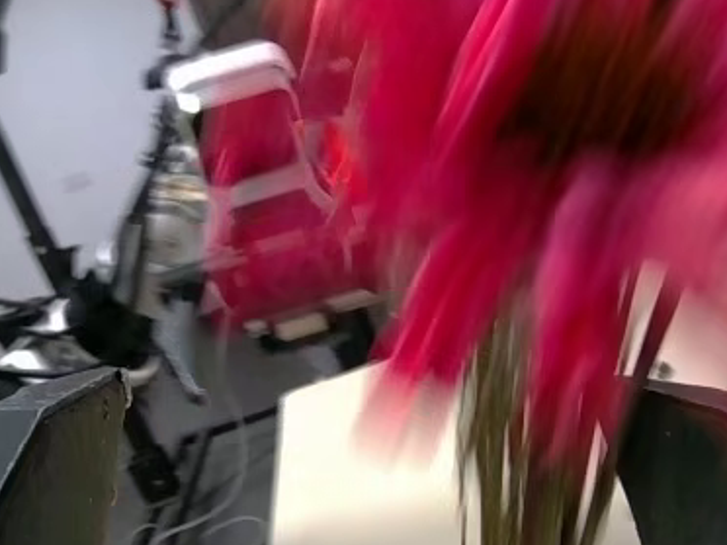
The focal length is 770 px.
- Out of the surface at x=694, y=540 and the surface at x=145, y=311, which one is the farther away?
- the surface at x=145, y=311
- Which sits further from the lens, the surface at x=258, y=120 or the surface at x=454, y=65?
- the surface at x=258, y=120
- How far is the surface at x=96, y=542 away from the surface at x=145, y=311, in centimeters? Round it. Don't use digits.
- thirty-three centimetres
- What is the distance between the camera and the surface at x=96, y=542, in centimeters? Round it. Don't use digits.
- nine centimetres
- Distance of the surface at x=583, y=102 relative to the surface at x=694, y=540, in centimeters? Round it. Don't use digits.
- five centimetres
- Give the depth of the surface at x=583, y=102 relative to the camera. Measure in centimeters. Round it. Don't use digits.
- eight centimetres
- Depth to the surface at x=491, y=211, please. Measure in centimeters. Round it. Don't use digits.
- nine centimetres
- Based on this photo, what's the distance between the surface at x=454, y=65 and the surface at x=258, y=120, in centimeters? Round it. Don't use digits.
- twenty-two centimetres
